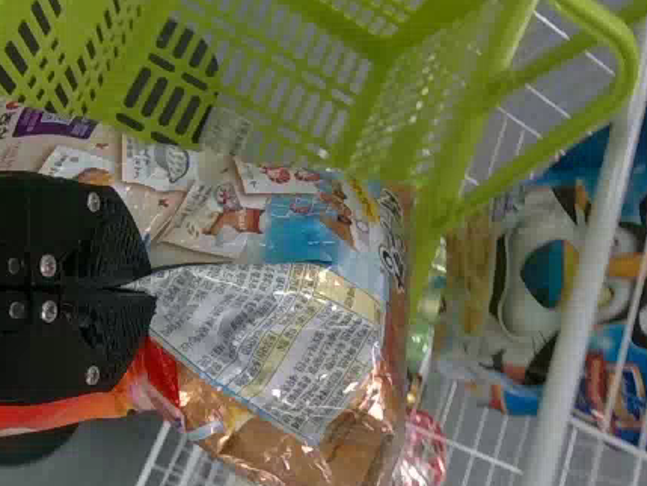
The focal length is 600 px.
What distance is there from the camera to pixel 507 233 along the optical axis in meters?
0.489

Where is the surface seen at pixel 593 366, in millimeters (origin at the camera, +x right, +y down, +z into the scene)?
(185, 84, 394)

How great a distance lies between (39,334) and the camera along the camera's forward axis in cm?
12.8

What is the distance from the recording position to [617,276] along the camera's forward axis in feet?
1.333

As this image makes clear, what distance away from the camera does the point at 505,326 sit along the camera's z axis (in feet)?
1.498

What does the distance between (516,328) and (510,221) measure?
9.5 cm

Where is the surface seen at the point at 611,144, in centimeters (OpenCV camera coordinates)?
(13.4, -4.6, 27.3)

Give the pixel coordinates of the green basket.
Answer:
[373, 38]

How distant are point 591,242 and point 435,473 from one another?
399 mm

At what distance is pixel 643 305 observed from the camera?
0.386 m

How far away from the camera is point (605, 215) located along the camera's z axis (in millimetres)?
259

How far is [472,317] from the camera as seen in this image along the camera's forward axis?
1.597 ft

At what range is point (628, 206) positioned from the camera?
420 mm

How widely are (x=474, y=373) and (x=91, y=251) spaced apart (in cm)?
40.4
